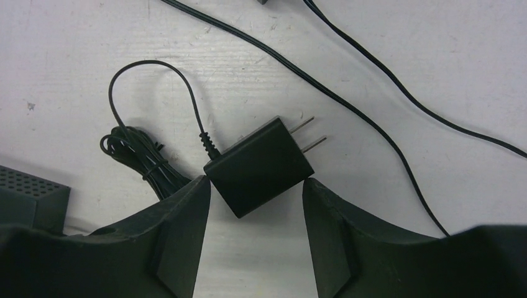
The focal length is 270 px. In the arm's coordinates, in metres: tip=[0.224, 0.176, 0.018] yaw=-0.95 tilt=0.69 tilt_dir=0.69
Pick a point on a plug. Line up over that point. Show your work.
Plug: pixel (262, 166)
Spot straight below the gripper: (256, 181)
Error right in the picture ≈ 0.004 m
Error up in the picture ≈ 0.011 m
Picture right, in the arm's axes = (cos(yaw), sin(yaw)) = (cos(-0.95), sin(-0.95)) = (0.582, -0.813)
Picture up, in the arm's axes = (-sin(yaw), cos(yaw)) = (0.813, 0.582)
Move = error right × picture right + error up × picture up = 0.004 × (0.582, -0.813) + 0.011 × (0.813, 0.582) = (0.011, 0.003) m
New position = tip + move = (0.224, 0.176) + (0.011, 0.003) = (0.235, 0.179) m
Distance to move = √(0.011² + 0.003²) = 0.011 m
Lined up already (within 0.02 m)? 0.011 < 0.02, so yes
